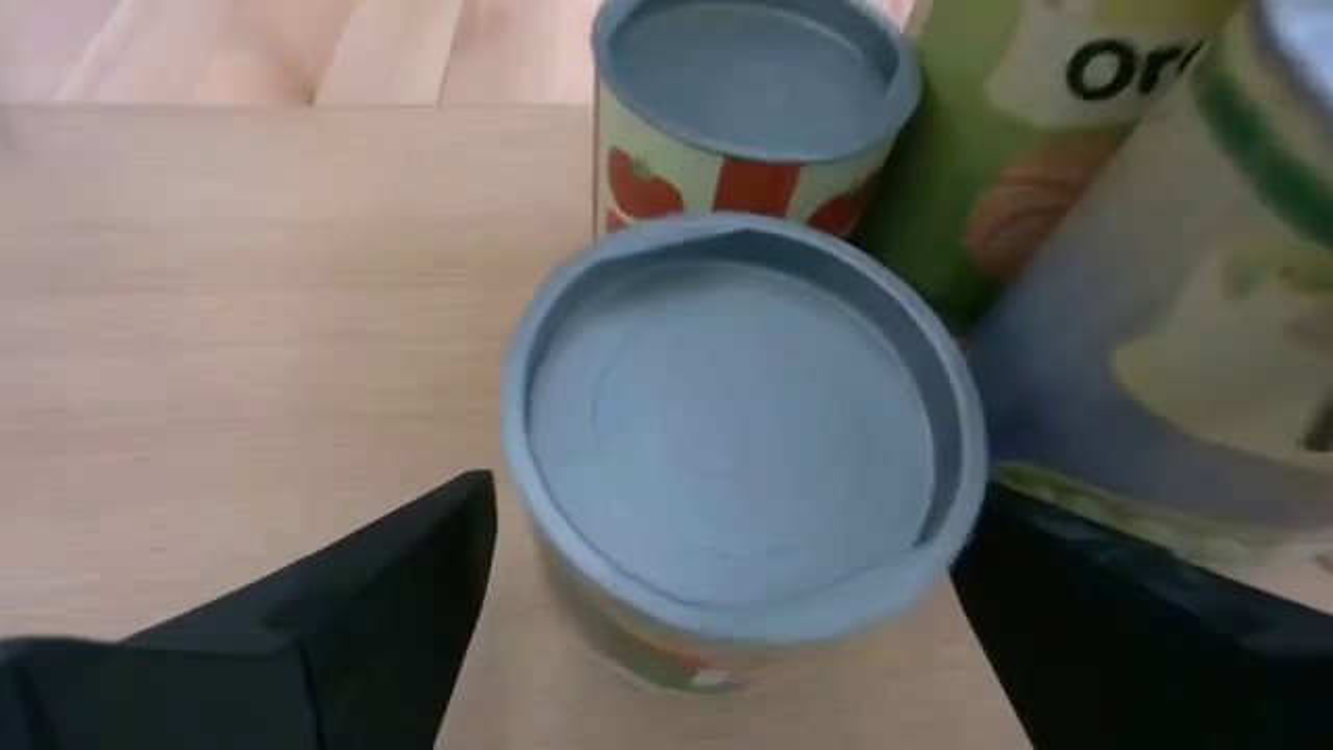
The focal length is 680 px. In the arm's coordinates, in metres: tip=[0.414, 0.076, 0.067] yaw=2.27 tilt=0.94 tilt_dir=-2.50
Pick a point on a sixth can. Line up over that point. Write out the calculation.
Sixth can: at (740, 448)
Spot straight below the gripper: (727, 492)
Offset right in the picture ≈ -0.003 m
Offset up in the picture ≈ -0.005 m (as if seen from straight overhead; perspective puts the point's pixel above the landing spot)
Picture right, in the arm's axes = (cos(yaw), sin(yaw)) = (cos(2.27), sin(2.27)) = (-0.644, 0.765)
Picture up, in the arm's axes = (-sin(yaw), cos(yaw)) = (-0.765, -0.644)
Move = offset right × picture right + offset up × picture up = -0.003 × (-0.644, 0.765) + (-0.005) × (-0.765, -0.644) = (0.006, 0.001) m
New position = tip + move = (0.414, 0.076) + (0.006, 0.001) = (0.420, 0.077) m
Distance to move = √(0.006² + 0.001²) = 0.006 m
Lined up already (within 0.02 m)? 0.006 < 0.02, so yes
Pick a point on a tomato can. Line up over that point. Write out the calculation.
Tomato can: at (750, 105)
Spot straight below the gripper: (727, 492)
Offset right in the picture ≈ 0.005 m
Offset up in the picture ≈ 0.073 m
Picture right, in the arm's axes = (cos(yaw), sin(yaw)) = (cos(2.27), sin(2.27)) = (-0.644, 0.765)
Picture up, in the arm's axes = (-sin(yaw), cos(yaw)) = (-0.765, -0.644)
Move = offset right × picture right + offset up × picture up = 0.005 × (-0.644, 0.765) + 0.073 × (-0.765, -0.644) = (-0.059, -0.043) m
New position = tip + move = (0.414, 0.076) + (-0.059, -0.043) = (0.355, 0.033) m
Distance to move = √((-0.059)² + (-0.043)²) = 0.073 m
Lined up already (within 0.02 m)? 0.073 ≥ 0.02, so no
